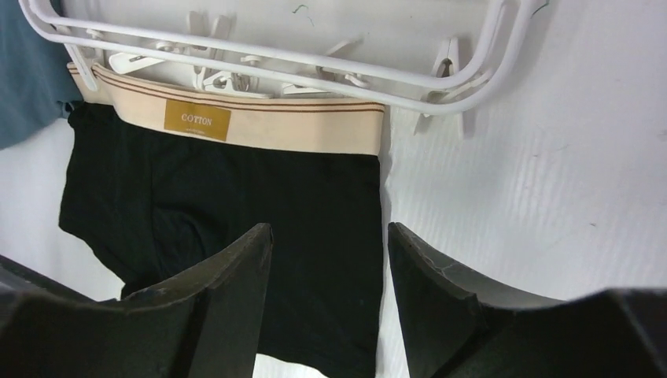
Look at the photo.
(1) In a horizontally flipped copy of this photo, which side would the beige waistband at 322,125 be on compared with the underwear at 170,193, right or left?
A) left B) right
Solution: A
(2) Which side of the photo is the underwear at 170,193 not on, left or right?
A) right B) left
Solution: A
(3) Which half of the frame is the better place to drop a tool that must not touch the part of the blue-grey cloth at 38,87, left or right?
A) left B) right
Solution: B
